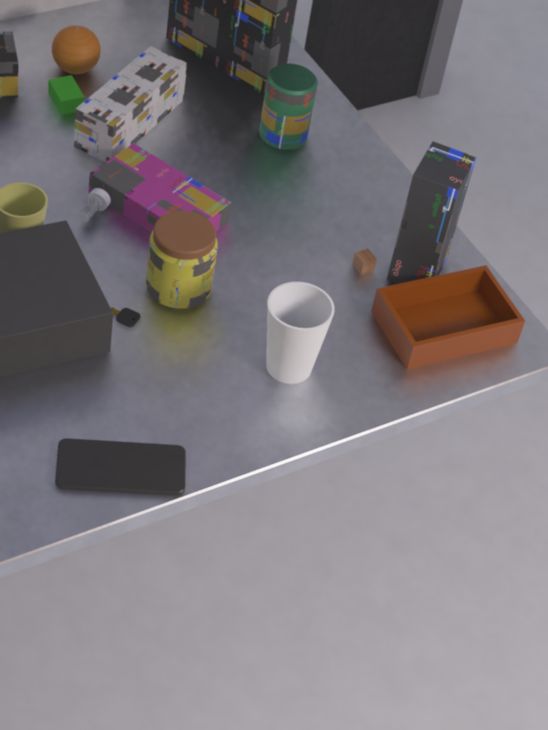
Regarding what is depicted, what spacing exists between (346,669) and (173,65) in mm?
1004

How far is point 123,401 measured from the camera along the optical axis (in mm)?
1954

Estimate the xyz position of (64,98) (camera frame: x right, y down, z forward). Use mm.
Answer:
(-310, -396, 2307)

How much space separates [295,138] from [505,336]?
1.525 ft

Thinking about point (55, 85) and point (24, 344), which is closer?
point (24, 344)

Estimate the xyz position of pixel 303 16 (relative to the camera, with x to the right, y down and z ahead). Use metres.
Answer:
(0.072, -0.845, 3.767)

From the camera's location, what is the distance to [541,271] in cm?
325.1

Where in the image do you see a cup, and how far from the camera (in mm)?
(292, 342), 1941 mm

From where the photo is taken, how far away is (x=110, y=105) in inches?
88.01

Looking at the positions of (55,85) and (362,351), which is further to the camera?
(55,85)

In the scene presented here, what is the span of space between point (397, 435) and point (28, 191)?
105.0 cm

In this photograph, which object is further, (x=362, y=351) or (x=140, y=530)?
(x=140, y=530)

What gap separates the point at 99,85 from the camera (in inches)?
93.61

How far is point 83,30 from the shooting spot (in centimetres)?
235.5

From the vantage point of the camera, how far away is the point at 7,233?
2.027 meters

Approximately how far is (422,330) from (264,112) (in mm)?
440

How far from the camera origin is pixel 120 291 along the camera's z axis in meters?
2.084

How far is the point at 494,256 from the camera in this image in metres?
3.265
